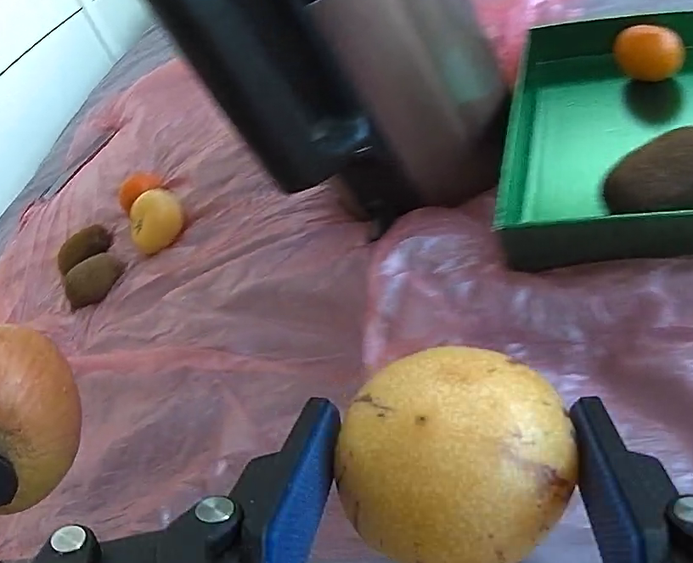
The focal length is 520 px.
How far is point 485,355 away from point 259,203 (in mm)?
318

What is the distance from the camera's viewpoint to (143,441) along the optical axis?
0.898ft

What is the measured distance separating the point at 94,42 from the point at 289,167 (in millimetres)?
1552

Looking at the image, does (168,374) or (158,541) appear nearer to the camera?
(158,541)

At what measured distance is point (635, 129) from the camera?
26.8 cm

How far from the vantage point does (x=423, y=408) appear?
0.10 metres

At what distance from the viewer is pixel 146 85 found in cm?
67.6

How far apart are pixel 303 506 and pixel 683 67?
36.1 cm

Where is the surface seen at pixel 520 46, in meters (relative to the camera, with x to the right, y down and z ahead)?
(0.124, -0.178, 0.349)

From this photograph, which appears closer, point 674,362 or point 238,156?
point 674,362

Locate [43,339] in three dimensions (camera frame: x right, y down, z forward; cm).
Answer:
(-11.3, 2.1, 17.0)

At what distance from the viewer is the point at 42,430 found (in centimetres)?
15.1

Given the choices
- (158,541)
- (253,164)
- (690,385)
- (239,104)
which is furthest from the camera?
(253,164)

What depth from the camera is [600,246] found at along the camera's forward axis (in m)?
0.20

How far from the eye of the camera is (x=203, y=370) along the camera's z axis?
0.946 ft

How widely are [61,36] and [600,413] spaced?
165.5 centimetres

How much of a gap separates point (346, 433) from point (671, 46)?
31.3 cm

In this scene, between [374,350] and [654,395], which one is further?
[374,350]

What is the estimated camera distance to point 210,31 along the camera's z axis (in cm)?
18.2

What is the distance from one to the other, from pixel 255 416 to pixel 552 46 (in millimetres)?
326

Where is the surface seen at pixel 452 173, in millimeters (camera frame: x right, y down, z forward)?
(61, -63, 298)

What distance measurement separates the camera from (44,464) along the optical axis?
15.0cm

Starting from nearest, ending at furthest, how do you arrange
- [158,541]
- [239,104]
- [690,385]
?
[158,541]
[690,385]
[239,104]
